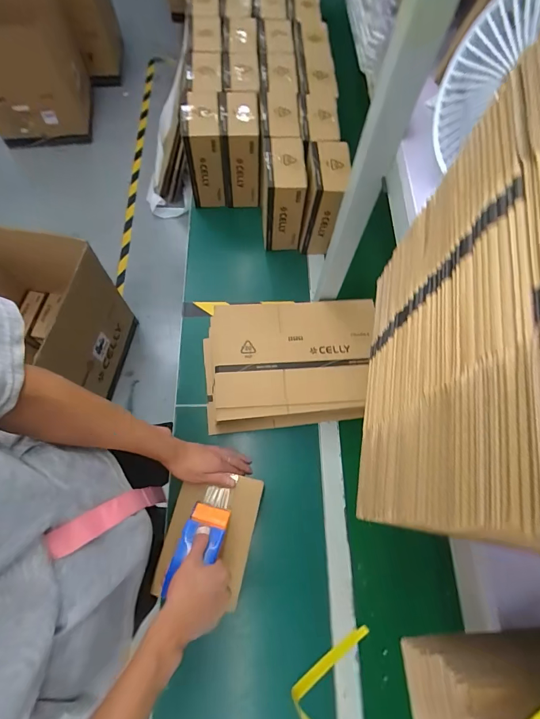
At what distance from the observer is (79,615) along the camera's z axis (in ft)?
1.26

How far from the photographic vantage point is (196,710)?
62.5cm

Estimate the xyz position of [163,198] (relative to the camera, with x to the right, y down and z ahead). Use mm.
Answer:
(-627, -949, 2144)

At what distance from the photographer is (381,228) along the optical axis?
59.3 centimetres

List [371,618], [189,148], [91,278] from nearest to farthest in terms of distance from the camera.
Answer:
[371,618], [189,148], [91,278]

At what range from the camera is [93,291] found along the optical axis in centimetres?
128.8

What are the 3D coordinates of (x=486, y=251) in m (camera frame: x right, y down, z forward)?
(0.103, -0.051, 0.173)

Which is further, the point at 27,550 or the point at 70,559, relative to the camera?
the point at 70,559

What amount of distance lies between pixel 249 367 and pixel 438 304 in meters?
0.52

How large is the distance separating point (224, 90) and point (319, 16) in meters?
0.43

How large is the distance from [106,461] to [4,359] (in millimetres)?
220

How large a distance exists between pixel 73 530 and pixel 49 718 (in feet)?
0.59

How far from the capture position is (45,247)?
1281 mm

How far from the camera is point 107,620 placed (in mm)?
426

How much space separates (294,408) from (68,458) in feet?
1.26

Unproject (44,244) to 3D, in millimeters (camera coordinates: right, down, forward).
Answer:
(-792, -403, 1274)

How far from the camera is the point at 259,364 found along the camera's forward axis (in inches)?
28.06

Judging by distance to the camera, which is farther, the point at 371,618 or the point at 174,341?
the point at 174,341

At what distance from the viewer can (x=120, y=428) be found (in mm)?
497

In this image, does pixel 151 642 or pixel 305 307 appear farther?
pixel 305 307

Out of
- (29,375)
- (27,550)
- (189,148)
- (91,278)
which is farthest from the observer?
(91,278)

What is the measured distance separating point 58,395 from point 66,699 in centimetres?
32.3

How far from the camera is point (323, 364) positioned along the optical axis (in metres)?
0.72
